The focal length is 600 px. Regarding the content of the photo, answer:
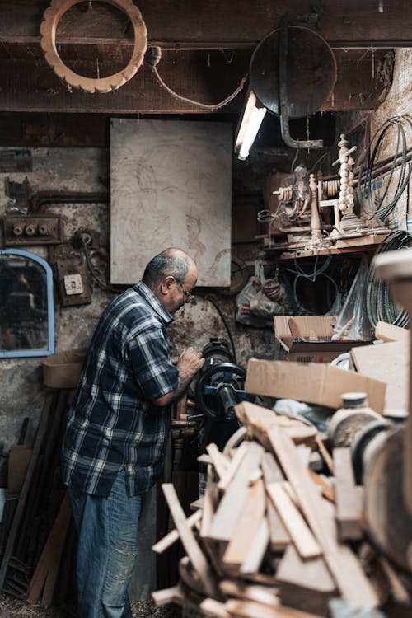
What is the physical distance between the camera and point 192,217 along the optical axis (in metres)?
4.77

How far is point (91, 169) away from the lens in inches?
191

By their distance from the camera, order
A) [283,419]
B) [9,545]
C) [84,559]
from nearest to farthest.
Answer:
[283,419]
[84,559]
[9,545]

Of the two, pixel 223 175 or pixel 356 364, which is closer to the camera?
pixel 356 364

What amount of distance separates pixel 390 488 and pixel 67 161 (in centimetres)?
417

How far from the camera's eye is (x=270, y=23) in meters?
2.73

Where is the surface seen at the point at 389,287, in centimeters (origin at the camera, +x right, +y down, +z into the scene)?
(97, -11, 317)

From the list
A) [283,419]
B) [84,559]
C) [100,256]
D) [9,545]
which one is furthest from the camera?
[100,256]

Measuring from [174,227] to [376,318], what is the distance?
2081mm

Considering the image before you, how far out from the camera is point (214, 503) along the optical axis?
1781 mm

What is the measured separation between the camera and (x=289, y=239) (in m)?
4.33

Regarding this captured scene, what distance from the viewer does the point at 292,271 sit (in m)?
4.82

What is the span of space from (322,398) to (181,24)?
70.3 inches

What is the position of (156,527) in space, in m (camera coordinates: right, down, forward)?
(-0.33, 1.47, 4.03)

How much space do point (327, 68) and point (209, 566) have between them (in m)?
2.22

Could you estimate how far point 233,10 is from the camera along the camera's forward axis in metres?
2.72

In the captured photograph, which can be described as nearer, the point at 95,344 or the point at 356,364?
the point at 356,364

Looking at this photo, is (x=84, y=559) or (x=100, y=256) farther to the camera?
(x=100, y=256)

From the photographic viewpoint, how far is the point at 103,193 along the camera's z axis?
4840mm

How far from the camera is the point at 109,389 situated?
9.87 ft

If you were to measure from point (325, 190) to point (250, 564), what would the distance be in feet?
9.86

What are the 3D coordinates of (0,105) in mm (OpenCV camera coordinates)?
(-1217, -1202, 3545)

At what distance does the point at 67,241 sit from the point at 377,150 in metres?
2.52
